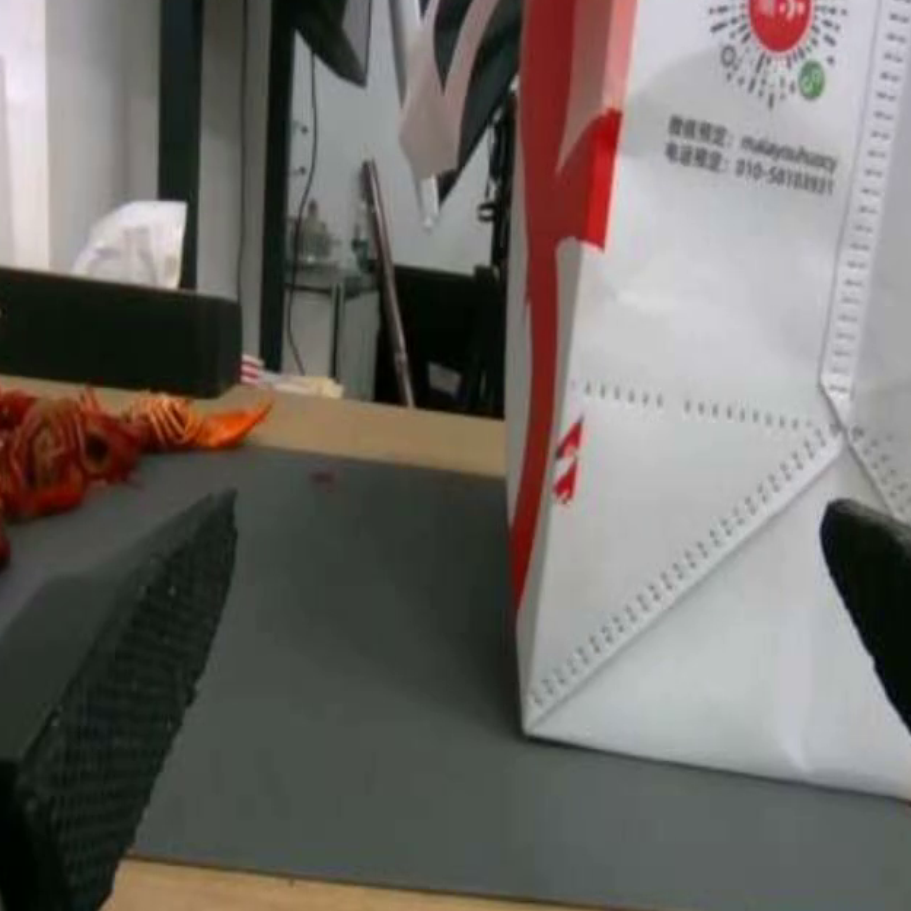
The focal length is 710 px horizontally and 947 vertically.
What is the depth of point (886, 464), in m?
0.235
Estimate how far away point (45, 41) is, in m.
0.752
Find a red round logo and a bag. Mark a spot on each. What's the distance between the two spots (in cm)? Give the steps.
Red round logo: at (783, 2), depth ≈ 21.4 cm
Bag: at (713, 395), depth ≈ 23.2 cm
Difference across the image ≈ 9.1 cm
Depth difference = 23.2 - 21.4 = 1.8 cm
Total distance = √(difference across the image² + depth difference²) = √(9.1² + 1.8²) = 9.3 cm
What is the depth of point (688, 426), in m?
0.233
